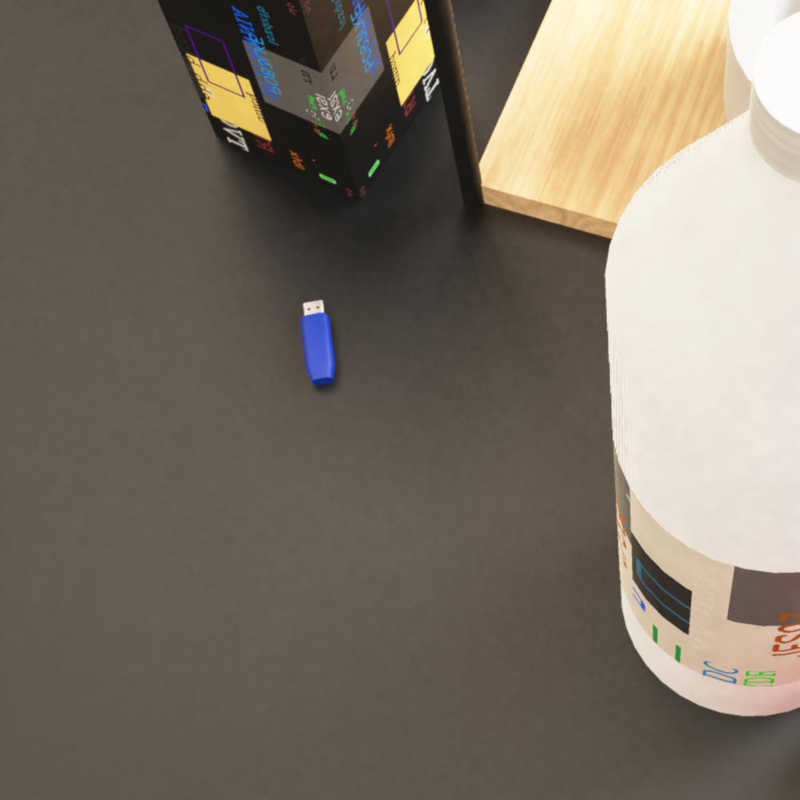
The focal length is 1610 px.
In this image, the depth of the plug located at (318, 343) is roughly 0.631 meters.
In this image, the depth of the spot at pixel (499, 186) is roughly 0.643 meters.
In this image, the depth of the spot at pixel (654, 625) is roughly 0.514 meters.
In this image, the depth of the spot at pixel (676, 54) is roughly 0.658 meters.
